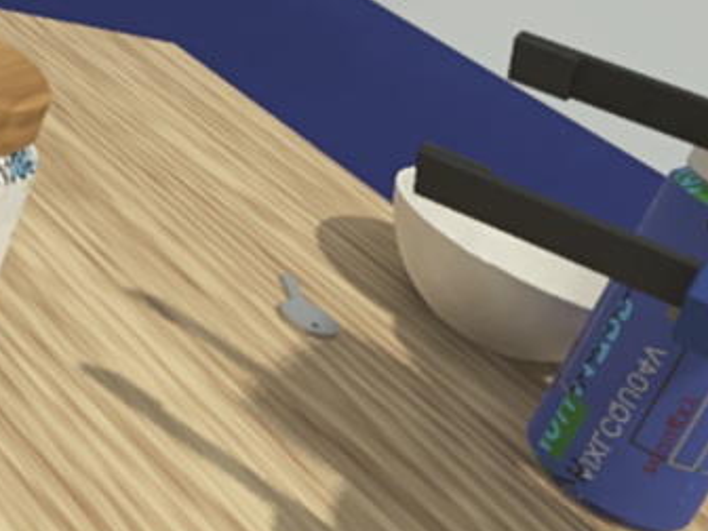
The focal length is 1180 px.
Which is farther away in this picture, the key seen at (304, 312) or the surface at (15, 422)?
the key seen at (304, 312)

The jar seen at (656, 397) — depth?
approximately 45.2 cm

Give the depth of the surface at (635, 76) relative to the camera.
approximately 35.4 cm

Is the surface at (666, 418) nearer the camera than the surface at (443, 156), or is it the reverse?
the surface at (443, 156)

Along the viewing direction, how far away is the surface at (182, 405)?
approximately 41.1 cm

